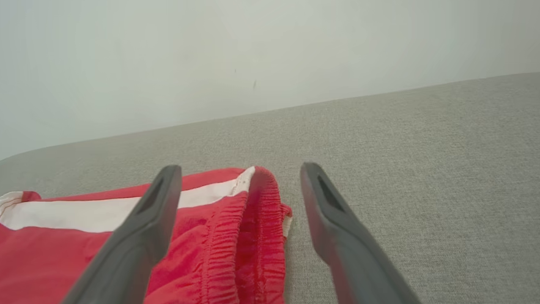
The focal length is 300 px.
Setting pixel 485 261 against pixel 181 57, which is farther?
pixel 181 57

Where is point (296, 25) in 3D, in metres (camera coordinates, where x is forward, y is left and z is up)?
(0.583, -0.049, 0.240)

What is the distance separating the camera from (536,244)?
19.3 cm

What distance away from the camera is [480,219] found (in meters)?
0.22

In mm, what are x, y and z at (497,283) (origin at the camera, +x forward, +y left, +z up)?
(178, -135, -78)

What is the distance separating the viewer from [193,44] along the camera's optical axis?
2.036ft

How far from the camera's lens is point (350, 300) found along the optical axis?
68 millimetres

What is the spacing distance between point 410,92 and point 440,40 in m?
0.20

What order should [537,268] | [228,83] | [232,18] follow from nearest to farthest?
[537,268] < [232,18] < [228,83]

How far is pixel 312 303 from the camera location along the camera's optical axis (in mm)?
188

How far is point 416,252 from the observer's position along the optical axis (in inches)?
8.03

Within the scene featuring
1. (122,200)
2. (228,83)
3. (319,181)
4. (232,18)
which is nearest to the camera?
(319,181)

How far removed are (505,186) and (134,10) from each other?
0.66 meters

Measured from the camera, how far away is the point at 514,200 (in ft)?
0.74

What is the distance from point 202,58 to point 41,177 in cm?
37.2

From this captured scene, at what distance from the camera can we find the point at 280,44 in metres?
0.60

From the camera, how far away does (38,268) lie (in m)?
0.24

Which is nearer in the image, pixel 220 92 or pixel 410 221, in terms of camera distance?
pixel 410 221

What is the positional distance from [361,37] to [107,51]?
20.97 inches

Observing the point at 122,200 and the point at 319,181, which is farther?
the point at 122,200

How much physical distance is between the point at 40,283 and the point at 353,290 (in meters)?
0.27

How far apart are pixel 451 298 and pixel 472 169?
0.419 feet

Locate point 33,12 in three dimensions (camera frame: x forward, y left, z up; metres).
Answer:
(0.625, 0.517, 0.307)
